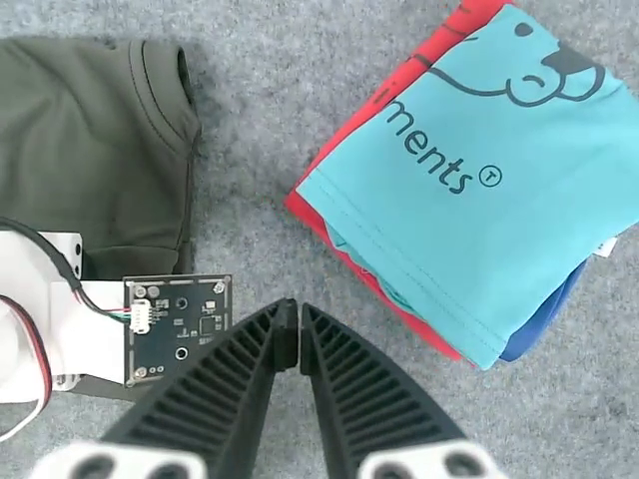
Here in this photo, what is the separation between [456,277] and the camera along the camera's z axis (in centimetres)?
22.7

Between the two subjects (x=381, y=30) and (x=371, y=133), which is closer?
(x=371, y=133)

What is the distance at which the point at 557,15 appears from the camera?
0.309m

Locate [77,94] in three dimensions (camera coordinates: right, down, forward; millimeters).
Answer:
(-151, -88, 271)

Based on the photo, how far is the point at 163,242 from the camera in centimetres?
27.1

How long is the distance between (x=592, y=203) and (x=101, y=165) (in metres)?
0.275

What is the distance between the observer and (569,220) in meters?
0.228

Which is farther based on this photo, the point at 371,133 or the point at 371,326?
the point at 371,326

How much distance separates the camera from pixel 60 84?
0.270m

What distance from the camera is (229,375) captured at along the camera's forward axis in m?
0.098

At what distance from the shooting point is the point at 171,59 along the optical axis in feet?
0.799

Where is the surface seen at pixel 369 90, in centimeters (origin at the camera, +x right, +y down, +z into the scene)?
(2.6, -9.8, 29.4)

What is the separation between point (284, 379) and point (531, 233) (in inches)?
6.74

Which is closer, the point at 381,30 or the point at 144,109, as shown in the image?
the point at 144,109

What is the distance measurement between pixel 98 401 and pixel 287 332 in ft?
0.693

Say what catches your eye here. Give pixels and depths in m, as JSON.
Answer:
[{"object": "green shirt", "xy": [91, 131], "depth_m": 0.273}]

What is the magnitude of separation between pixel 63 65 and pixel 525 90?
10.47 inches

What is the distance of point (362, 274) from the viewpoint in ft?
0.818
